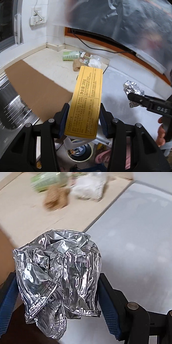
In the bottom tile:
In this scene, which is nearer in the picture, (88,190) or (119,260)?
(119,260)

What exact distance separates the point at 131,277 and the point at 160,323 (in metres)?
0.17

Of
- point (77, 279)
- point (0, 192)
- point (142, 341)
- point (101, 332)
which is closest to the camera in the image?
point (142, 341)

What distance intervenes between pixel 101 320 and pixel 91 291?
0.13 meters

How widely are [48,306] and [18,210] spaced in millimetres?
416

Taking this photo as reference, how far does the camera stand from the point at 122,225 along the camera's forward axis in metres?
0.29

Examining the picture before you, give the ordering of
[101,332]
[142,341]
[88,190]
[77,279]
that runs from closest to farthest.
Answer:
1. [142,341]
2. [77,279]
3. [101,332]
4. [88,190]

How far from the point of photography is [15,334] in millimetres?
386

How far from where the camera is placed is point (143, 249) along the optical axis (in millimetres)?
255

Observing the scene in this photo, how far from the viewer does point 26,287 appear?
0.325ft

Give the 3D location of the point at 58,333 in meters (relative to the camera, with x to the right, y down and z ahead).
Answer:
(-0.017, 0.054, 0.098)

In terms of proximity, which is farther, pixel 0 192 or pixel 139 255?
pixel 0 192

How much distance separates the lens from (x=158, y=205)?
11.59 inches

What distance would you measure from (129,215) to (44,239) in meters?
0.24

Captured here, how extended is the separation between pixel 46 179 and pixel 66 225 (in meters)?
0.21

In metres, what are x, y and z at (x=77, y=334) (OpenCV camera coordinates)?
(-0.008, 0.116, 0.212)

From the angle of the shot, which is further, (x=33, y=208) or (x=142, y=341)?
(x=33, y=208)

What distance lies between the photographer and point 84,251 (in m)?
0.11

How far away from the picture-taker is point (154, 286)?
22.0cm

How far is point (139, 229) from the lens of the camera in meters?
0.28

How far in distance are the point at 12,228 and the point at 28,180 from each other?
29.4 centimetres

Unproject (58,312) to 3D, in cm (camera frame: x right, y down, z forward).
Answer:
(-1.7, 3.8, 10.0)

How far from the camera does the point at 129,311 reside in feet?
0.26
